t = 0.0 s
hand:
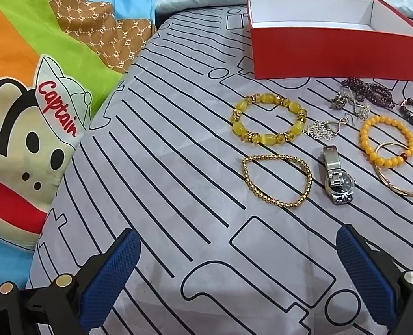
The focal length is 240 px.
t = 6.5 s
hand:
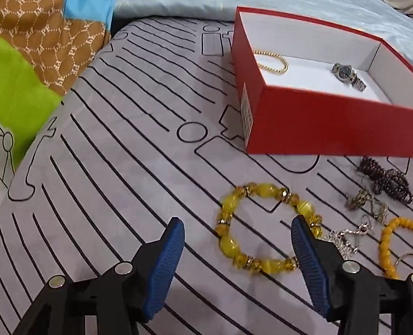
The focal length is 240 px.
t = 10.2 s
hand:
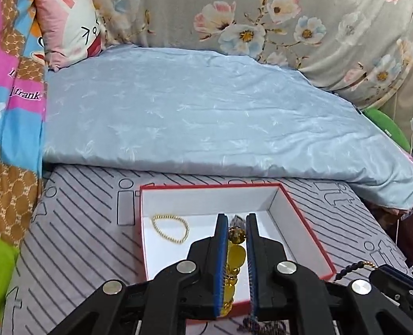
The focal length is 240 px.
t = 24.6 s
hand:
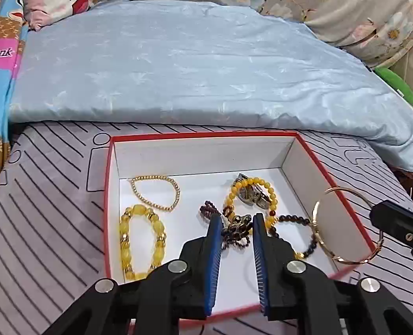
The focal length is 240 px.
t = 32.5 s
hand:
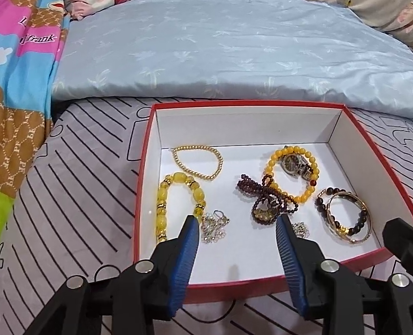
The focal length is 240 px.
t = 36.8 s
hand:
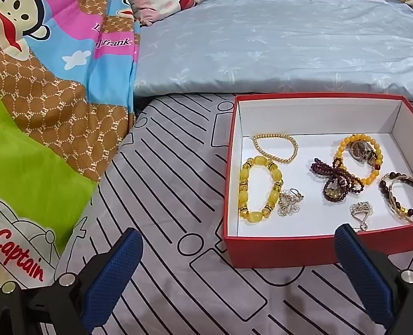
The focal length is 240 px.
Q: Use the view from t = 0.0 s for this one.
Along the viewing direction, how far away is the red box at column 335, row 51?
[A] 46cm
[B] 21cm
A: [B] 21cm
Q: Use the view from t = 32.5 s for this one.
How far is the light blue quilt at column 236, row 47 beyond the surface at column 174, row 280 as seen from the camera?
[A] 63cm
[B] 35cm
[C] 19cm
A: [B] 35cm
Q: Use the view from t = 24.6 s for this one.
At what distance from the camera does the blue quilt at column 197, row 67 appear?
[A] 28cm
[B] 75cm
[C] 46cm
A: [C] 46cm
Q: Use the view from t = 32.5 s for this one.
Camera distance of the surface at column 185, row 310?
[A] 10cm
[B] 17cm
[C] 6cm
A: [B] 17cm
